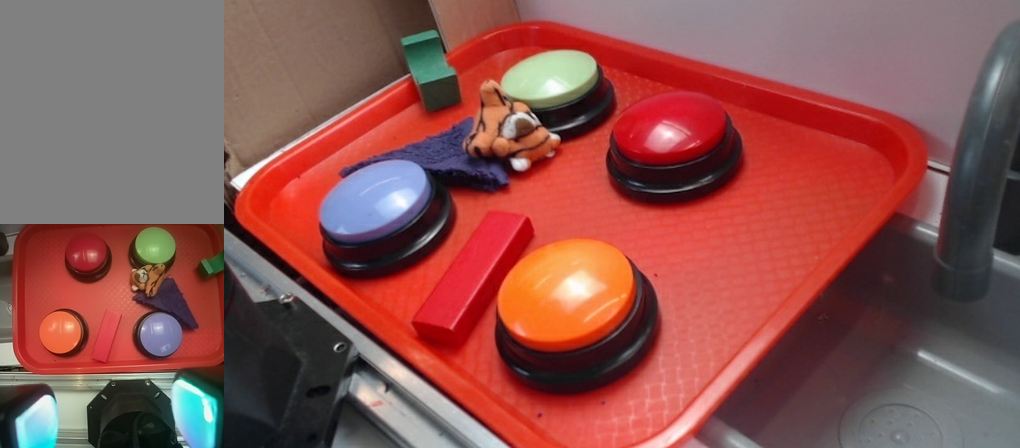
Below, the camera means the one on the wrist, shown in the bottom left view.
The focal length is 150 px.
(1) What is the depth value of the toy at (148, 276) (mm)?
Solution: Roughly 261 mm.
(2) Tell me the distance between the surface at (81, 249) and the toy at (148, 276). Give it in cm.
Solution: Roughly 12.5 cm.
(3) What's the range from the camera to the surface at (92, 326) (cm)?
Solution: Roughly 29.4 cm.
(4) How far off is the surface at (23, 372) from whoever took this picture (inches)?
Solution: Roughly 11.6 in.
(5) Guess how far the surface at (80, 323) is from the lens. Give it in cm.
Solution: Roughly 27.0 cm.
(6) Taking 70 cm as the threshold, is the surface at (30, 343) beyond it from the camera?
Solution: No.
